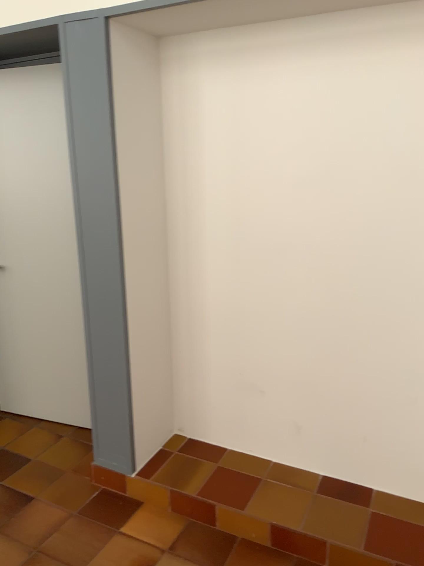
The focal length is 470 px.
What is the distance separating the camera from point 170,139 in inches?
88.3

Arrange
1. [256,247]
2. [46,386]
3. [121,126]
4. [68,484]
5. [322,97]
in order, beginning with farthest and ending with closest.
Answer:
[46,386]
[68,484]
[256,247]
[121,126]
[322,97]

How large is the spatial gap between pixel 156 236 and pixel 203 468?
1.18 meters

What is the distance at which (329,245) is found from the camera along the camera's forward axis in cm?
203

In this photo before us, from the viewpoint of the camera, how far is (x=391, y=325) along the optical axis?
1979 millimetres

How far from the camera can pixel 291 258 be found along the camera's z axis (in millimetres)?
2113

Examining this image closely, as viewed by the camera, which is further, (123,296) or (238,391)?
(238,391)

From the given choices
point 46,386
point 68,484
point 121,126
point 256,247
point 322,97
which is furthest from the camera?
point 46,386

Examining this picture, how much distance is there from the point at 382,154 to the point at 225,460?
64.5 inches

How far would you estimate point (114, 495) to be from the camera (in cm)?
229

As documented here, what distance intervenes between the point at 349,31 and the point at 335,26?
55 millimetres

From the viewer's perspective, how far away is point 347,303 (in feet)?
6.71

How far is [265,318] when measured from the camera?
2236 millimetres

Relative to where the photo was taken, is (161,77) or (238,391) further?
(238,391)

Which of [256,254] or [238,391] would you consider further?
[238,391]

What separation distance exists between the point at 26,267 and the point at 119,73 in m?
1.31

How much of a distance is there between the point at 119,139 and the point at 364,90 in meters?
1.03

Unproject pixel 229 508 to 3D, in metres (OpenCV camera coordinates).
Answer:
(0.08, 1.02, 2.06)

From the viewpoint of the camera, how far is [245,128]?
2.07 m

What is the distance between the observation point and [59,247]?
2.65 metres

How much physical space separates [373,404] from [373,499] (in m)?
0.43

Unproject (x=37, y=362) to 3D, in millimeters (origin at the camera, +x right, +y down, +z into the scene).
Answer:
(-1074, 530, 2895)

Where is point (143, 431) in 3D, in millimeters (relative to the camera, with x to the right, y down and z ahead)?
(-354, 808, 2453)
